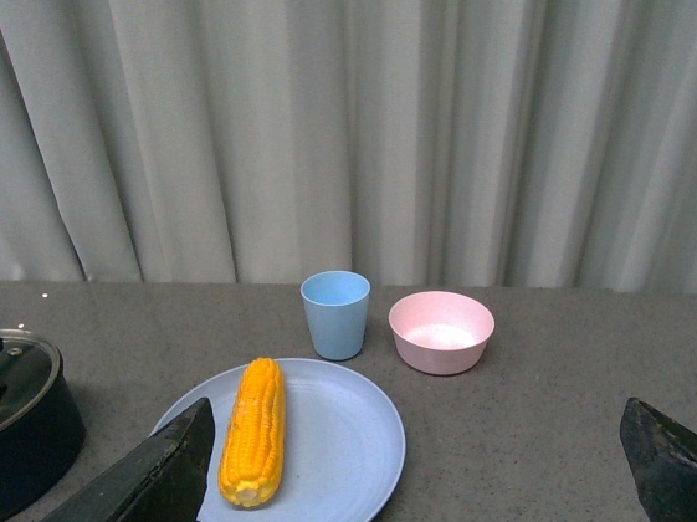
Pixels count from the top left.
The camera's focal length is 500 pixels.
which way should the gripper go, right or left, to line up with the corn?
Left

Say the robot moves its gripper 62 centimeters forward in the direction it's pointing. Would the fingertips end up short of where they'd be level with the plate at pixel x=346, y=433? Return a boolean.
False

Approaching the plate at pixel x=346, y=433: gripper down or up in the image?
Down

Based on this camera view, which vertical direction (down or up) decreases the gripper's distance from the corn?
Down

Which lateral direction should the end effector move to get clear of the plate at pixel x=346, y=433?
Right

